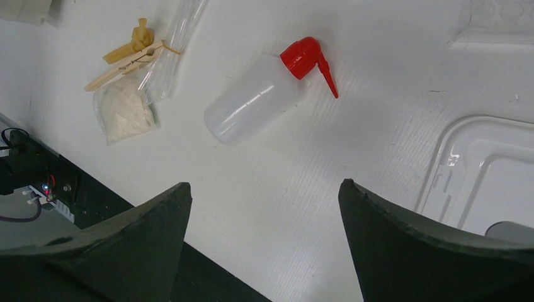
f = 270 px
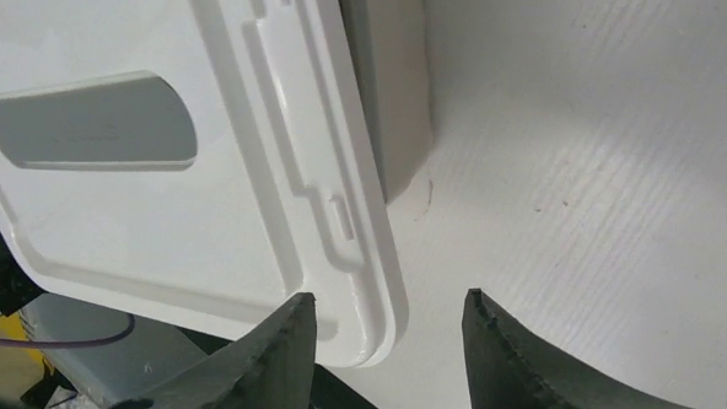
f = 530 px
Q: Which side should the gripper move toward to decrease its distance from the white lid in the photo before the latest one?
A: right
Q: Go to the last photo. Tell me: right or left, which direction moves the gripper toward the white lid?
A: left
